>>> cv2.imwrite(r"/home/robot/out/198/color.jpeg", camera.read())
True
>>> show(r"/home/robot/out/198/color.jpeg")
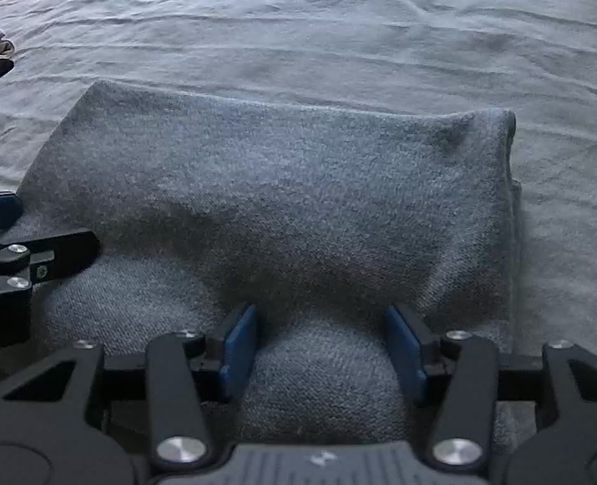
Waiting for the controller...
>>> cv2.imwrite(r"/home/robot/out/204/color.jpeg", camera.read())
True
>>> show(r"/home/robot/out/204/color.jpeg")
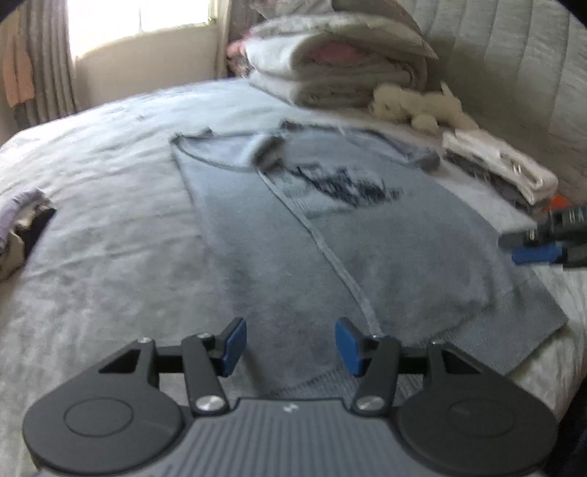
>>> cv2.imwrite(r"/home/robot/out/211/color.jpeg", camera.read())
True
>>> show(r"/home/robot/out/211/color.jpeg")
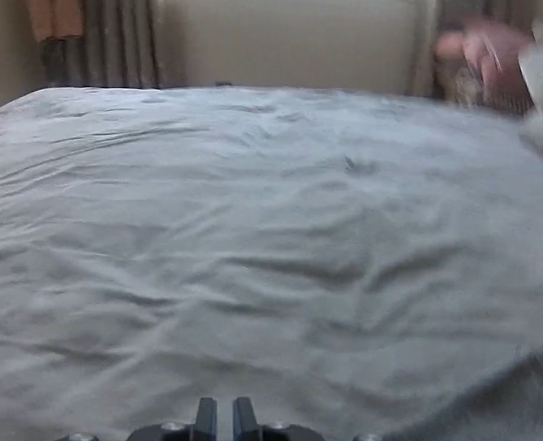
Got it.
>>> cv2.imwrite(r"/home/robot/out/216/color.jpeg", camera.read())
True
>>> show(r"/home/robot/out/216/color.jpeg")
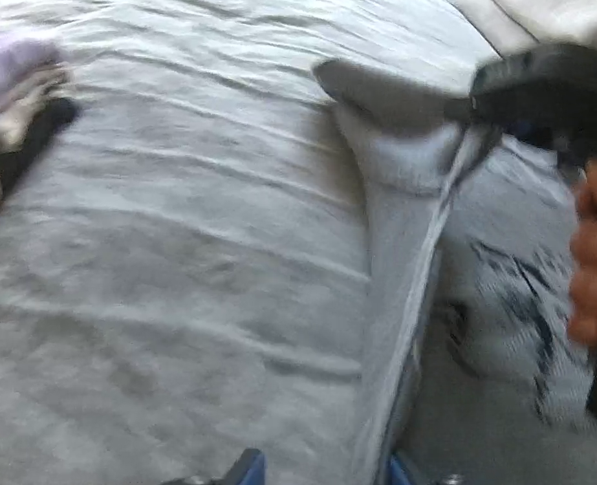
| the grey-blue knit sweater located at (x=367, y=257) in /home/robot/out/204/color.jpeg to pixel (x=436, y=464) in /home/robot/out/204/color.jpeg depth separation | 20.5cm. |
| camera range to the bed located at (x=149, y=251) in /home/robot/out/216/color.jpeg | 21.9cm. |
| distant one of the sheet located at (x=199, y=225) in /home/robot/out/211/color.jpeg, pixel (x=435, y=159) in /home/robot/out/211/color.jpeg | Pixel (x=435, y=159) in /home/robot/out/211/color.jpeg. |
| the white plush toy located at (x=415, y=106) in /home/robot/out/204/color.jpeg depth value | 59.9cm. |
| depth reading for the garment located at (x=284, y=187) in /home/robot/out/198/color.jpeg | 19.7cm. |
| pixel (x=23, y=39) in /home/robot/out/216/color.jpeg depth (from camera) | 20.5cm. |
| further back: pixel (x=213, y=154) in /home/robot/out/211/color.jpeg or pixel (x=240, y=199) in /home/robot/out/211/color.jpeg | Pixel (x=213, y=154) in /home/robot/out/211/color.jpeg. |
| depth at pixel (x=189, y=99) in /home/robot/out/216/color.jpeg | 32.5cm. |
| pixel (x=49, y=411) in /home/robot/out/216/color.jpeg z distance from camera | 15.0cm. |
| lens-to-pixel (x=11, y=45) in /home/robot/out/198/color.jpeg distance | 41.0cm. |
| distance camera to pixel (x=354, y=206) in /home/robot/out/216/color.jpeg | 29.8cm. |
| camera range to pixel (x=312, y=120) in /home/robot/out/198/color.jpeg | 23.0cm. |
